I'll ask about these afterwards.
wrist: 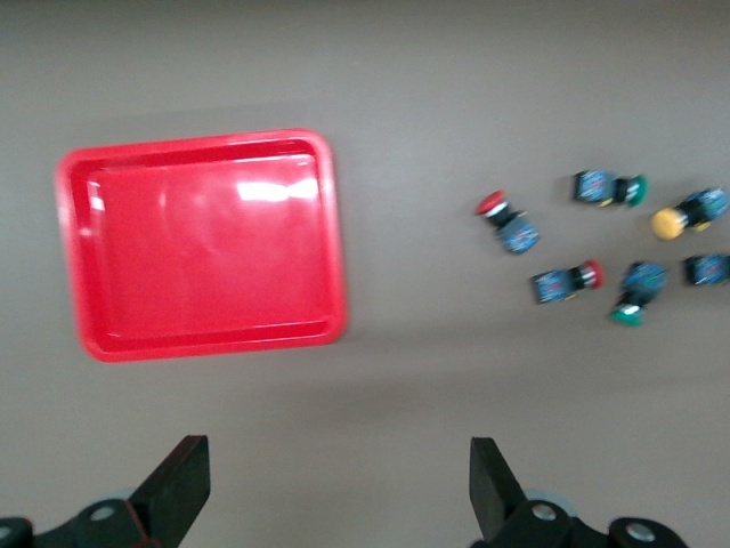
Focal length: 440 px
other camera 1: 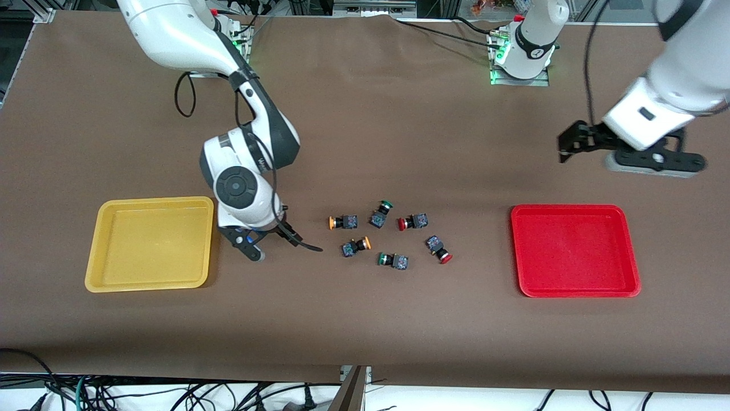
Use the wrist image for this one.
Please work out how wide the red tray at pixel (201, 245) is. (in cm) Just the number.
34.1
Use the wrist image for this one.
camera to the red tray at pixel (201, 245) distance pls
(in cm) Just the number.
56.4
